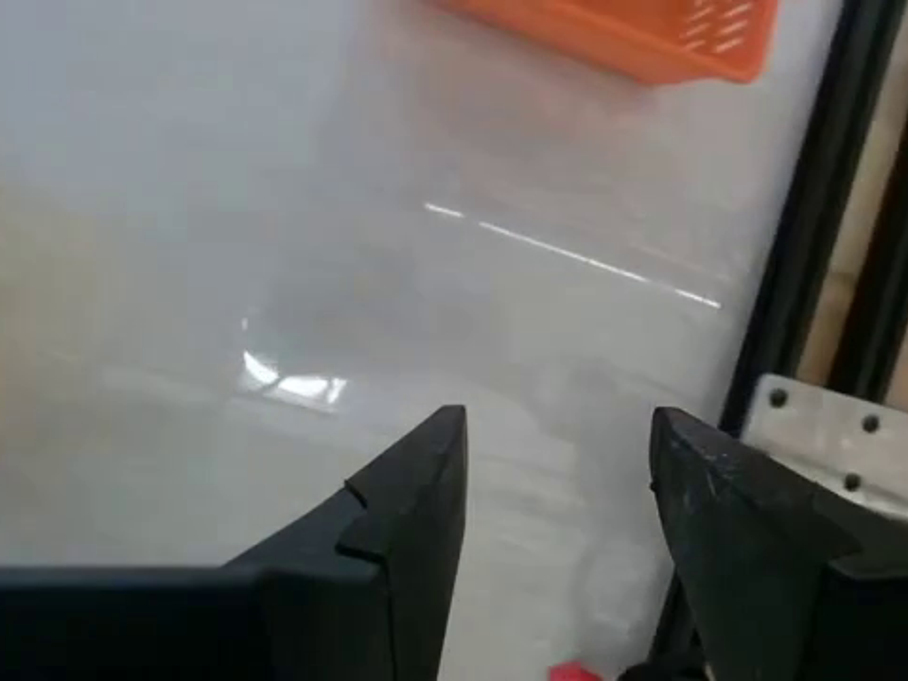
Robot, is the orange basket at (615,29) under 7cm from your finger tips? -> no
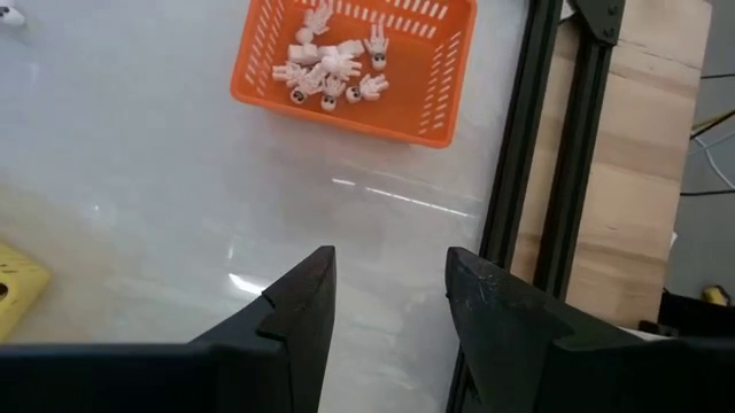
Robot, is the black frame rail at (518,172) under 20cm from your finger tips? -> no
